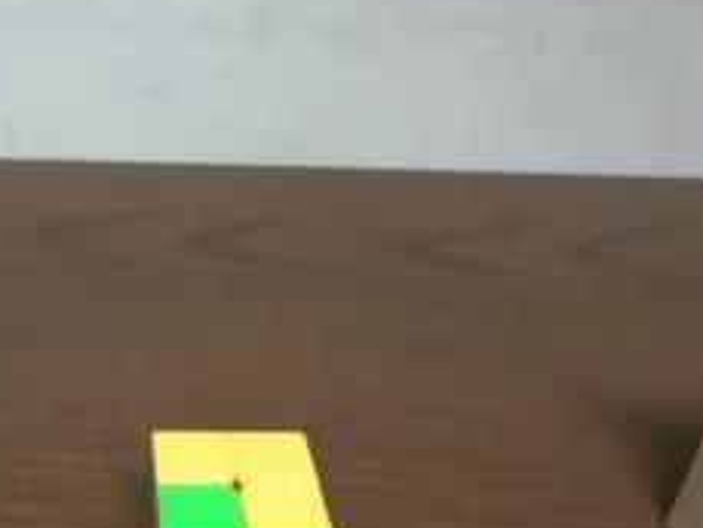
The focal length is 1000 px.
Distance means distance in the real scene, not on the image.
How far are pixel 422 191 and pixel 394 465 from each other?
10.38 inches

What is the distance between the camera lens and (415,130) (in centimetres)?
64.2

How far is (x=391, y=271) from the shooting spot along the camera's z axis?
53.5 centimetres

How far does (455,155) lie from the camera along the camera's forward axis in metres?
0.656

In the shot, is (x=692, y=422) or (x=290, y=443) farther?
(x=692, y=422)

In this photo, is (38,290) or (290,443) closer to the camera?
(290,443)

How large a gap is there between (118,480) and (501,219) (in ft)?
1.037

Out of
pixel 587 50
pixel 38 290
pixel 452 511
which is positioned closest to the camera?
pixel 452 511

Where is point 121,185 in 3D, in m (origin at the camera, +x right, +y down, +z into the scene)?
(-0.136, -0.047, 0.584)

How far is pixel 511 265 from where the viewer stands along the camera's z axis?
556mm

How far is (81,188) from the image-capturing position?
573 mm

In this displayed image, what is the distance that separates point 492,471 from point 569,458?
3.5cm

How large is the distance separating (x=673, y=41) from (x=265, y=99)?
23.7 cm

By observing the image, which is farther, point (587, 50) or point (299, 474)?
point (587, 50)

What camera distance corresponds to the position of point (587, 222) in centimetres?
61.6

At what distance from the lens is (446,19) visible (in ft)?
2.009

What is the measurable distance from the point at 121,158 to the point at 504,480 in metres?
0.328

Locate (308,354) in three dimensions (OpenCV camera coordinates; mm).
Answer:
(-21, 41, 453)

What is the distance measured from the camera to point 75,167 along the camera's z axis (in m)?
0.599

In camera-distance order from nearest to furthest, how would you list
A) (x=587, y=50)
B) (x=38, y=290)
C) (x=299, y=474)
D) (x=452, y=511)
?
(x=299, y=474) → (x=452, y=511) → (x=38, y=290) → (x=587, y=50)

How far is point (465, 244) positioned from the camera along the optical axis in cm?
57.2

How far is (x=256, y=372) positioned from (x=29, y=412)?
101 mm

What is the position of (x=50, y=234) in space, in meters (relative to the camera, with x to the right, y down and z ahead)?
(-0.160, -0.017, 0.519)
